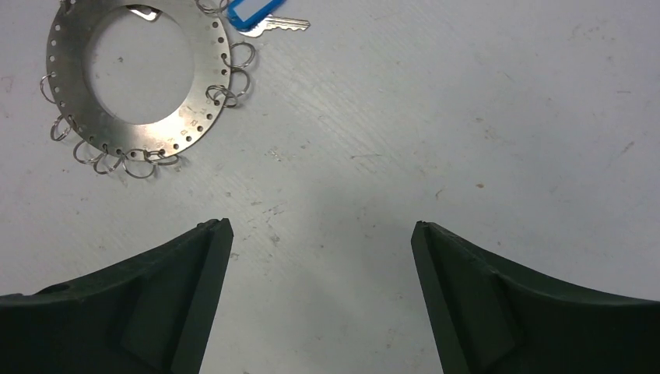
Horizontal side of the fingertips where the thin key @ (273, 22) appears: left
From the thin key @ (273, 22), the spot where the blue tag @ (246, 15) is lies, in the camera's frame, 2.0 cm to the left, 0.6 cm up and 0.1 cm forward.
